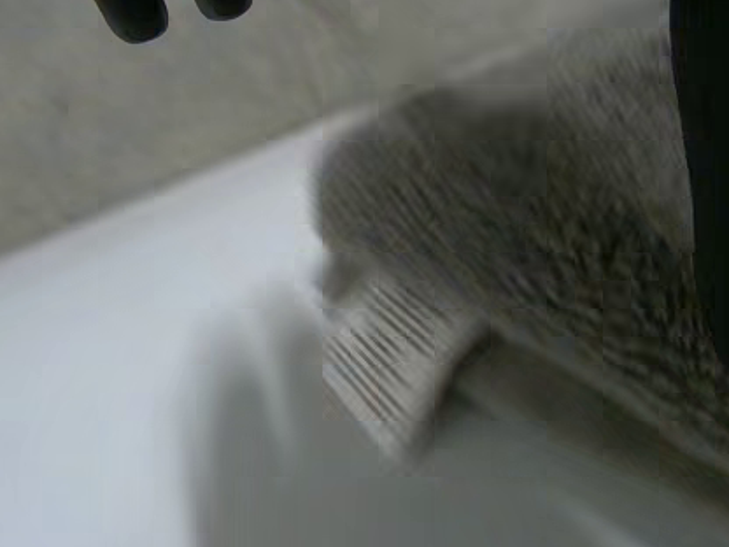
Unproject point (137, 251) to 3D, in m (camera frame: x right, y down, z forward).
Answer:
(-0.184, -0.019, 0.585)

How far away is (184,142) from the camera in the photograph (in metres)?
0.588

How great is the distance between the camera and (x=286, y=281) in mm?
600

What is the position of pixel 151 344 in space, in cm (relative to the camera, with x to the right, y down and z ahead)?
(-17.3, 5.7, 59.0)

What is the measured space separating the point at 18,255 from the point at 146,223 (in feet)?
0.320

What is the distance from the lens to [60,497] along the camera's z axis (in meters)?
0.583

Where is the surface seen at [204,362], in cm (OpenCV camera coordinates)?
(-13.2, 7.3, 59.7)

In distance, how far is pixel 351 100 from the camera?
609mm

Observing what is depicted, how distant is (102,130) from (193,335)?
7.23 inches

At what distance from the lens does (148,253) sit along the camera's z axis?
58.6 centimetres

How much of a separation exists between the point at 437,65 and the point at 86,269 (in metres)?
0.346

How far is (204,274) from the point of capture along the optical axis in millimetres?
594

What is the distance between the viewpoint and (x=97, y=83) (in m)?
0.575

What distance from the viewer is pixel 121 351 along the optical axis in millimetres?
586

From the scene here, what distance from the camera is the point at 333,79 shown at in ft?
1.987

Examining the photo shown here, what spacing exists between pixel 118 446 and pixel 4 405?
91 millimetres

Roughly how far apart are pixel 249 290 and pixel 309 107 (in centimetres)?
16.6

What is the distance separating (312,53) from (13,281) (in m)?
0.305
